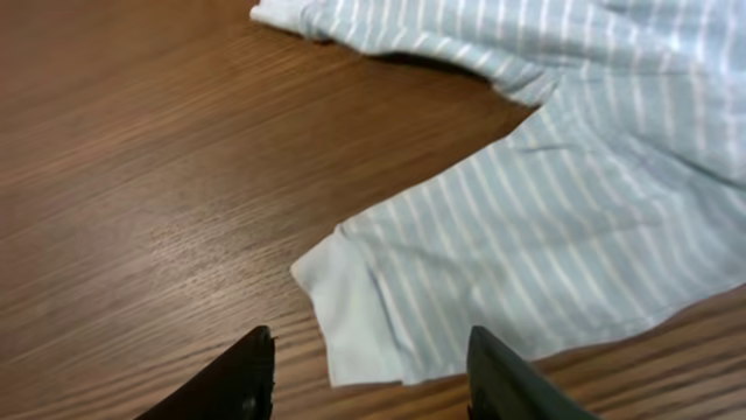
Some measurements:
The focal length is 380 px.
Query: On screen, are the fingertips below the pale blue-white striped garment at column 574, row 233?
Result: Yes.
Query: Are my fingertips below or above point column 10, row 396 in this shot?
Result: Above.
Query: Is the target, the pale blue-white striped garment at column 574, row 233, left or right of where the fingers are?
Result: Right.
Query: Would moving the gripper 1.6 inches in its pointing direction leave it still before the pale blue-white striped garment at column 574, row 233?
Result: Yes.
